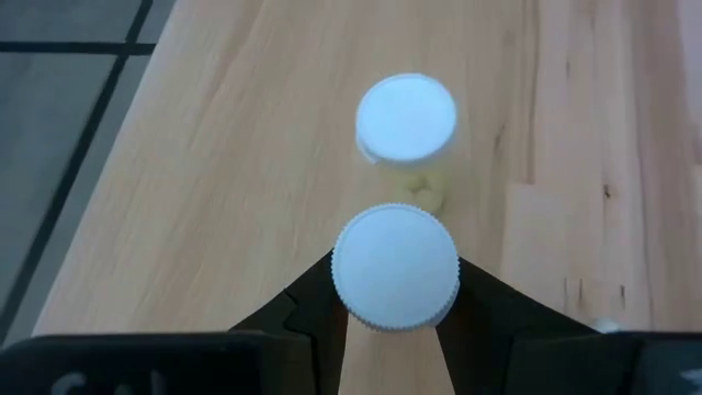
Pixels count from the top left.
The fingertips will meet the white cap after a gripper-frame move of 0.3 cm to the right, 4.3 cm up and 0.4 cm back.
